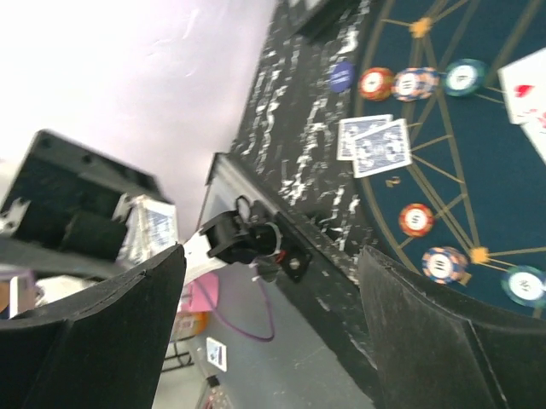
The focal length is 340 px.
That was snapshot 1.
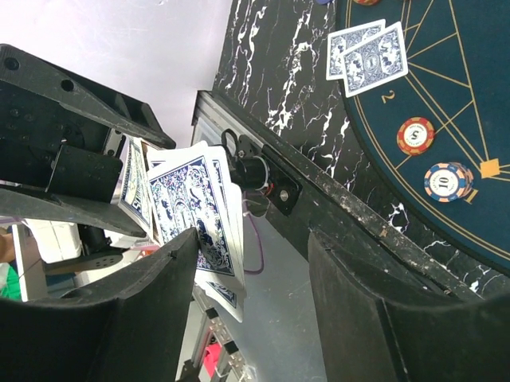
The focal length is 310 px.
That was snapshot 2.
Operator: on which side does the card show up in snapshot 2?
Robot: right
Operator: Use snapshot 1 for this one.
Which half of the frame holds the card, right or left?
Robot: right
